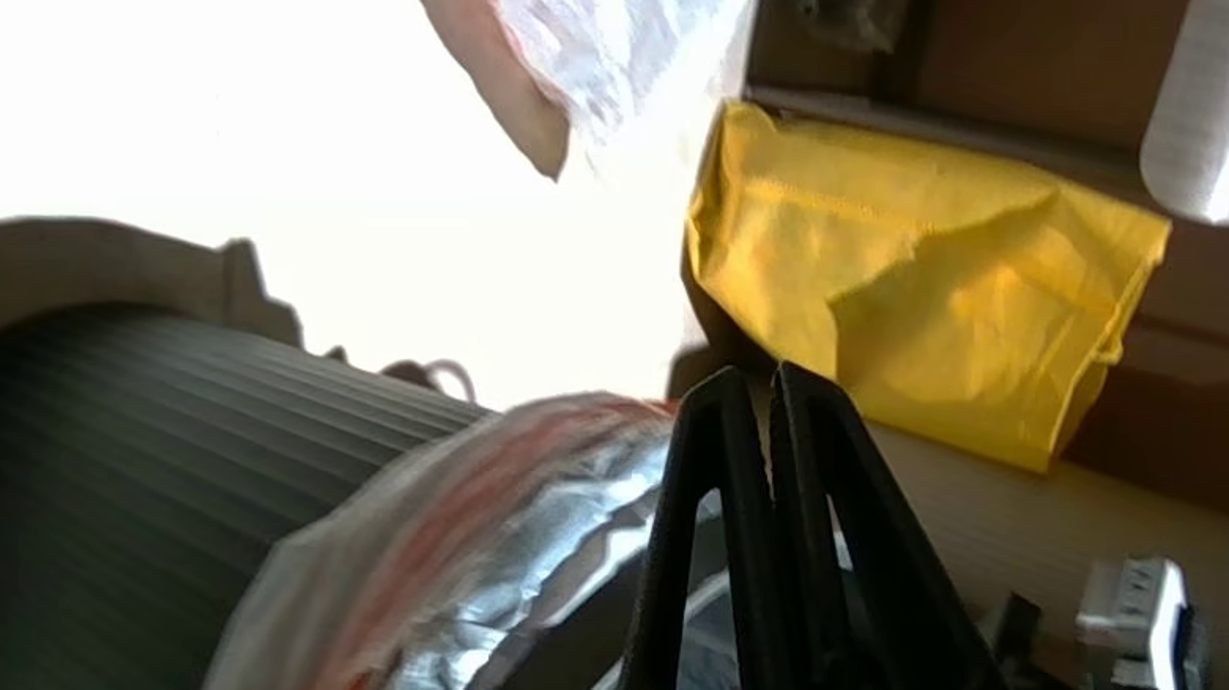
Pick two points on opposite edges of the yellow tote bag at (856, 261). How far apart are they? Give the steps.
Actual span ≈ 34.5 cm
Opposite edges: (689, 206), (1121, 350)
Span in the image = √((1121 - 689)² + (350 - 206)²) = 455 px
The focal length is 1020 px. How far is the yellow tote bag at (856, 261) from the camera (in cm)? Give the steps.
Depth = focal length · actual span / span in the image = 1020 · 34.5 / 455 = 77.3 cm
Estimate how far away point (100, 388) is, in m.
0.364
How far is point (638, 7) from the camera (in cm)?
45.1
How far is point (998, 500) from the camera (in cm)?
78.7
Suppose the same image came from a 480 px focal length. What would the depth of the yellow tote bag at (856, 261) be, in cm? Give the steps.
Depth = focal length · actual span / span in the image = 480 · 34.5 / 455 = 36.4 cm
